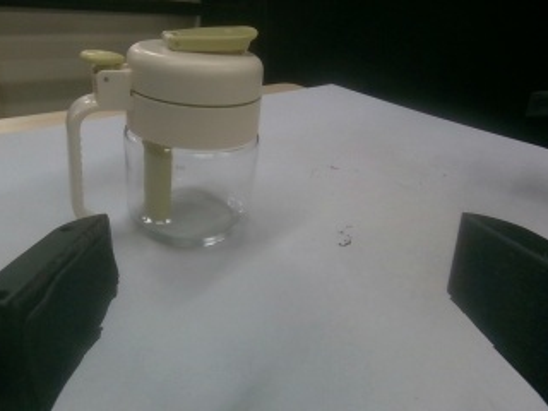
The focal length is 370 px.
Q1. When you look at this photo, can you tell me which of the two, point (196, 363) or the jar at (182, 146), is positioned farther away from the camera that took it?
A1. The jar at (182, 146).

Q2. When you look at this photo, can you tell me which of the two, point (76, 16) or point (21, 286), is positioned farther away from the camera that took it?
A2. Point (76, 16).

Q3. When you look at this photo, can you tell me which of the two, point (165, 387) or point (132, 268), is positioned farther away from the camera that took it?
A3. Point (132, 268).

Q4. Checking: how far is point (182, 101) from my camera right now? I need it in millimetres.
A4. Roughly 187 mm.

